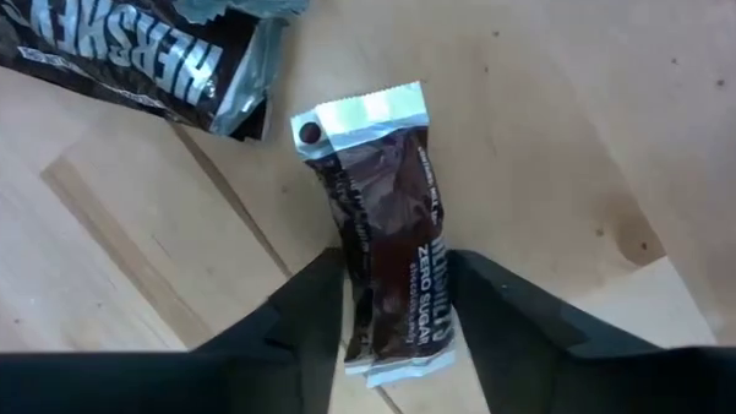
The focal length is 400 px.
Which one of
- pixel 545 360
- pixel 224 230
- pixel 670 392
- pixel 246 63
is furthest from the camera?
pixel 224 230

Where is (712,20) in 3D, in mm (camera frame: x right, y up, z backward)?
(71, 38, -80)

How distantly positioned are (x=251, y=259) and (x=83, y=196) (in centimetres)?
5.1

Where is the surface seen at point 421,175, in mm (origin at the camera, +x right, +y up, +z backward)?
(12, 7, -87)

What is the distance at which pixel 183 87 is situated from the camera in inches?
3.34

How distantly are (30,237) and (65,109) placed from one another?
0.043 m

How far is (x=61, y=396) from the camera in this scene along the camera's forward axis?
3.5 cm

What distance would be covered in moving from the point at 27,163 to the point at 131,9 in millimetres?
62

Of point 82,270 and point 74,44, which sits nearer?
point 74,44

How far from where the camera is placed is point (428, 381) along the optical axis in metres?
0.115

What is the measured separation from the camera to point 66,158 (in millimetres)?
109

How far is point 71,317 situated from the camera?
0.126 metres

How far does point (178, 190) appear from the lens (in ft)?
0.353

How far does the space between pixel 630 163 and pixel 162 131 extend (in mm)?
115

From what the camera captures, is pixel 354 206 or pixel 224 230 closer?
pixel 354 206

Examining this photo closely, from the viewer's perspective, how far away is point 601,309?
0.334ft

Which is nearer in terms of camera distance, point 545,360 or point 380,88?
point 545,360

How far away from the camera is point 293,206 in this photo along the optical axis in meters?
0.104

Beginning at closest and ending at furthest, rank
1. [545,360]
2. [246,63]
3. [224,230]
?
[545,360]
[246,63]
[224,230]

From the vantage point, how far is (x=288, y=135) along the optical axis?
0.323ft

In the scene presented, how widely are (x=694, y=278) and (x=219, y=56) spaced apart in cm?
12.3

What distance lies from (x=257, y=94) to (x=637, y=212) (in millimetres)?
92

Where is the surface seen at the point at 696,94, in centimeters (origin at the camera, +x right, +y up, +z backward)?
(7.1, 2.4, -8.5)
